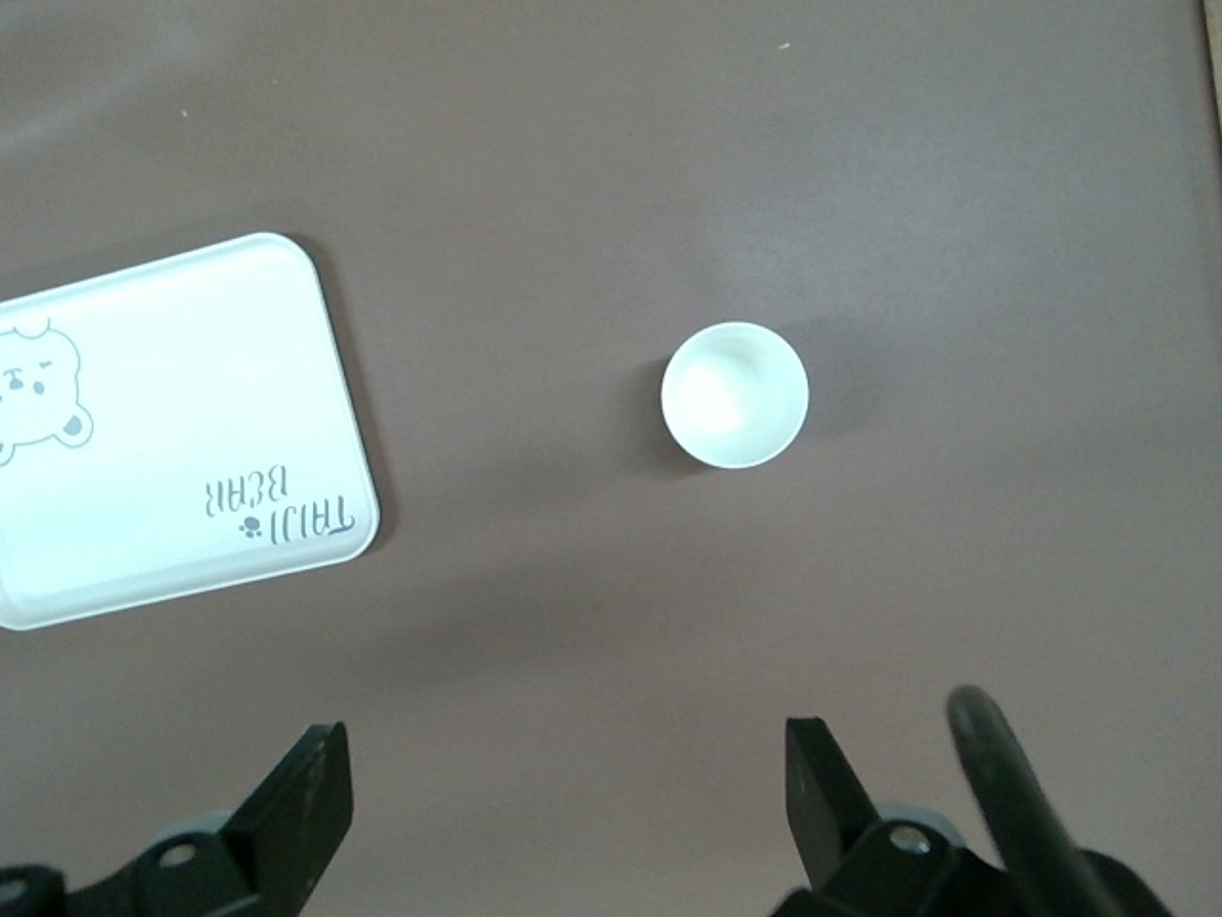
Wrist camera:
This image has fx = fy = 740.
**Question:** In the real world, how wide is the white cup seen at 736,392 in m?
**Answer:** 0.083

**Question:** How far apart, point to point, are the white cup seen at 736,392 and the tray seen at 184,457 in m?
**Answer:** 0.377

